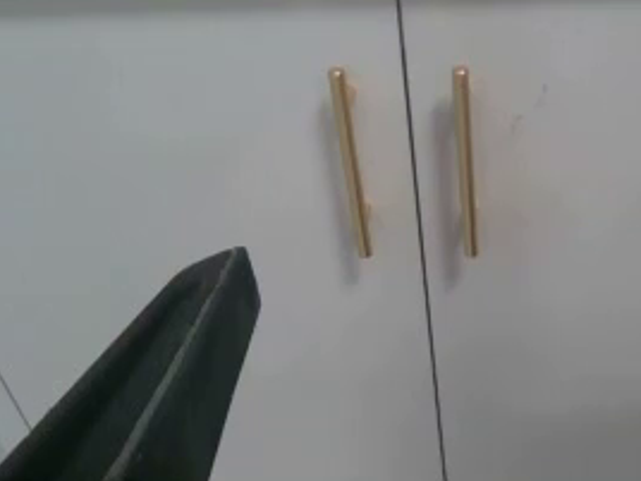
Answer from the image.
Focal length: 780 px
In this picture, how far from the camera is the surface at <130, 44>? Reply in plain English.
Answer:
Looking through the camera, the surface at <130, 44> is about 555mm away.
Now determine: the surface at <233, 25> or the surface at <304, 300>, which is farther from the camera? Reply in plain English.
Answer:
Looking at the surface at <233, 25> and the surface at <304, 300>, the one further back is the surface at <304, 300>.
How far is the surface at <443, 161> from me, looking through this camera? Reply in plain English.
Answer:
The image puts the surface at <443, 161> at a depth of 561mm.
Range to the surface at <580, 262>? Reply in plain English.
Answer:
The surface at <580, 262> has a depth from the camera of 587mm.
